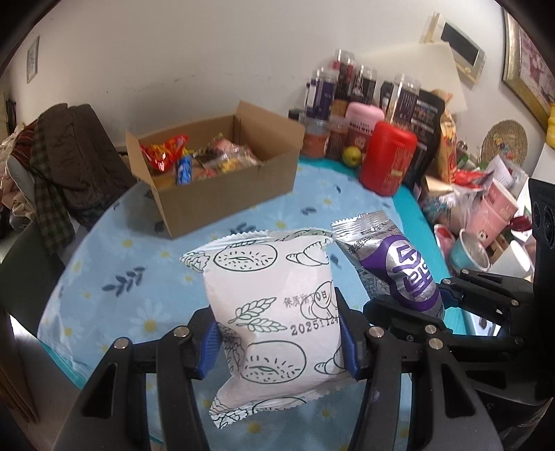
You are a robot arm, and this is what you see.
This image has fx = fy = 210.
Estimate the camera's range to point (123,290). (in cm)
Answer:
The depth is 20.9cm.
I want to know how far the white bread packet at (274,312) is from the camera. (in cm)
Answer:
7.8cm, roughly.
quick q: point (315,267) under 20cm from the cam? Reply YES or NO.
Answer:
YES
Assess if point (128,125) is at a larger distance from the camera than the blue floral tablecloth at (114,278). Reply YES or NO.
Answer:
YES
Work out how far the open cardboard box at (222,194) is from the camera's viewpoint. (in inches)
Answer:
I'd say 11.1in.
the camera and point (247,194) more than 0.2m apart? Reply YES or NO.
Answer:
YES
